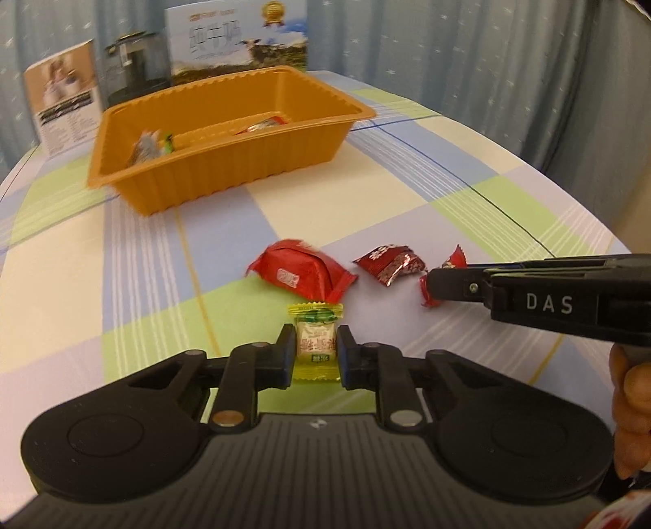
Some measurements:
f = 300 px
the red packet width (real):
3.1 cm.
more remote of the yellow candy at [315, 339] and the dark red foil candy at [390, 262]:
The dark red foil candy.
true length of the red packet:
5.8 cm.
